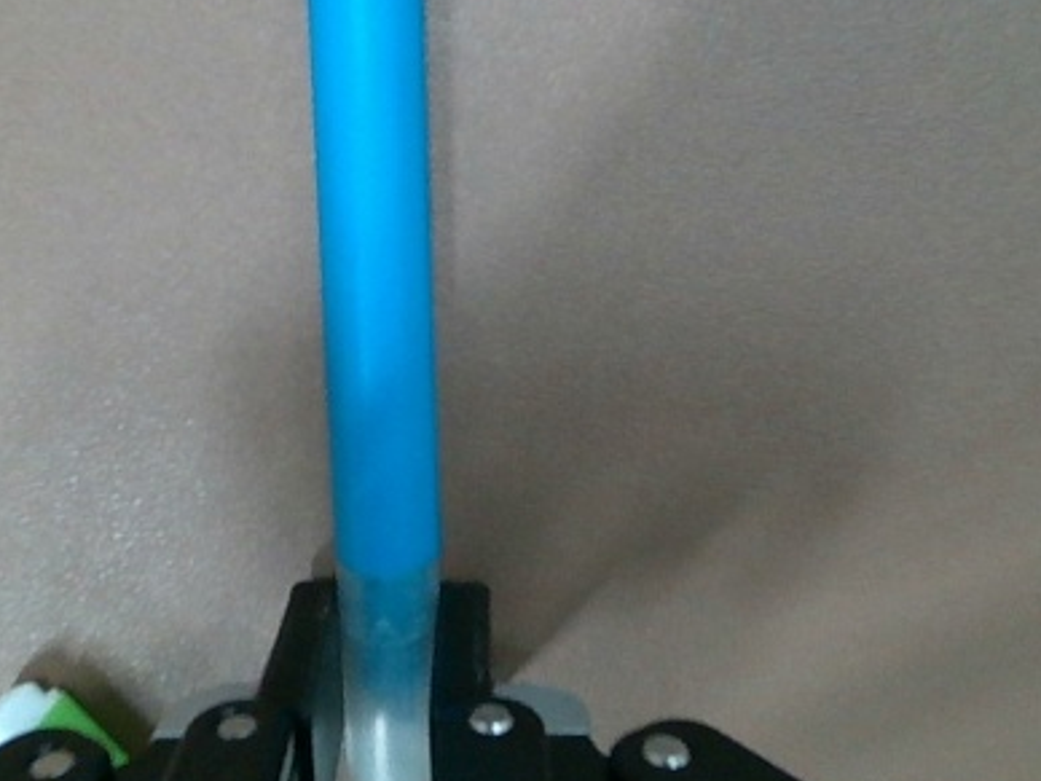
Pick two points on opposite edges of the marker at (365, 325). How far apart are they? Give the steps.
Real size ≈ 1.5 cm
Edges: (323, 327), (436, 324)
Size in the image = √((436 - 323)² + (327 - 324)²) = 113 px
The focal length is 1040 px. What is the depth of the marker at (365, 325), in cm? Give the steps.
Distance = focal length × real size / size in the image = 1040 × 1.5 / 113 = 13.8 cm
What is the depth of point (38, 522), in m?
0.157
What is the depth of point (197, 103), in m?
0.148
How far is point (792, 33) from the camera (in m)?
0.144
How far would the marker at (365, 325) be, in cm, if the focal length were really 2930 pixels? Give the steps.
Distance = focal length × real size / size in the image = 2930 × 1.5 / 113 = 38.9 cm
